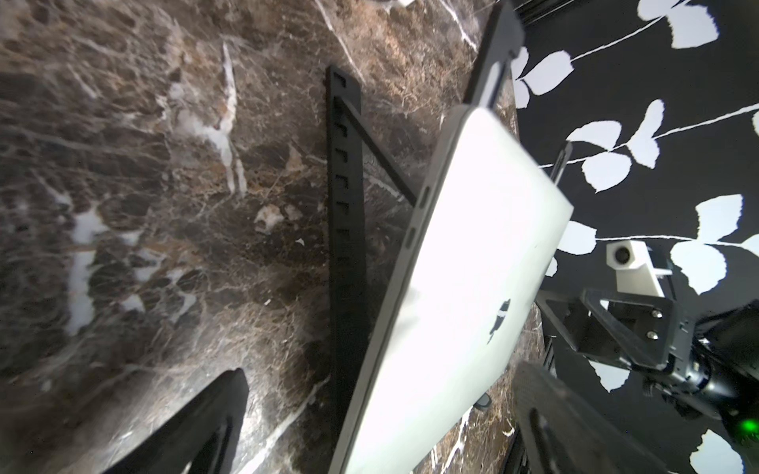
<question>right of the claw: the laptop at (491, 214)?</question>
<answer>Yep.</answer>
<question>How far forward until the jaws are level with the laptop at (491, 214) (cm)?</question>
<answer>Roughly 5 cm.</answer>
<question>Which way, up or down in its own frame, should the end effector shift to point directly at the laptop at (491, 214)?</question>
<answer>Up.</answer>
